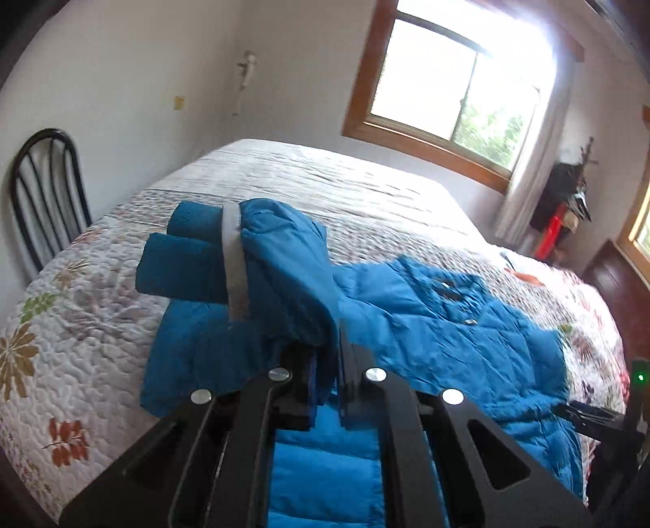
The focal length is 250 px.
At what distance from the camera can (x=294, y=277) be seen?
9.2 centimetres

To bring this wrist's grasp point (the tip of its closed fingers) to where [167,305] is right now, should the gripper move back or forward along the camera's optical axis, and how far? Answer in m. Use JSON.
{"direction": "forward", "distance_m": 0.146}

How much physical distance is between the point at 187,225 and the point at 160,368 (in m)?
0.173

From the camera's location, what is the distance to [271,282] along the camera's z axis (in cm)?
9.4

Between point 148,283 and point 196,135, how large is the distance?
1726mm

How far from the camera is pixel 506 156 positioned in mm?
1603

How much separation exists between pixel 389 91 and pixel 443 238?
1.526 meters

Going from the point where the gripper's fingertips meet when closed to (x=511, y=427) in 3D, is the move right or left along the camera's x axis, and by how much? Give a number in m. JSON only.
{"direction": "right", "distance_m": 0.224}

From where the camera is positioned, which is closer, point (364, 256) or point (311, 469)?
point (311, 469)

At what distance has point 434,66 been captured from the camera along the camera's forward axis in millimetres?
1281

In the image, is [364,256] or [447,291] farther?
[364,256]

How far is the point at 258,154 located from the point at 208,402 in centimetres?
94.1

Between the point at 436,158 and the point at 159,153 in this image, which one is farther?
the point at 436,158

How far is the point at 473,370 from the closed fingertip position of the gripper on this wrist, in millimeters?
240

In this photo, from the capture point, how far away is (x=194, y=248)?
0.346ft

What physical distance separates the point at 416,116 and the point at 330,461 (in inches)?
80.76

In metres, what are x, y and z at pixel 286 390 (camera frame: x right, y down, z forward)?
(-0.013, 0.039, 0.071)

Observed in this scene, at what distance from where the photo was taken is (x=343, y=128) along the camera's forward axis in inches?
63.07

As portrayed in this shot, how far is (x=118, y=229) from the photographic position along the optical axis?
0.370 metres

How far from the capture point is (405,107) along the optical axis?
154.6 cm

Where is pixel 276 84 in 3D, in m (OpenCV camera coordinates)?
(-0.346, -1.263, 1.368)

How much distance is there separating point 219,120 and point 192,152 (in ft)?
1.148

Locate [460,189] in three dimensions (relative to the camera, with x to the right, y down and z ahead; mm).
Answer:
(1078, -626, 1730)

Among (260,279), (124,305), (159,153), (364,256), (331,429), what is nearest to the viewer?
(260,279)

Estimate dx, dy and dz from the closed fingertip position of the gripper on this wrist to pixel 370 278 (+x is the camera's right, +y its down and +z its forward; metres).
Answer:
(0.064, -0.019, 0.232)

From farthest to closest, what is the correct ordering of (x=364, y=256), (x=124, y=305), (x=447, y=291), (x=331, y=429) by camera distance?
1. (x=364, y=256)
2. (x=447, y=291)
3. (x=124, y=305)
4. (x=331, y=429)

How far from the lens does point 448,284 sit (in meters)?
0.414
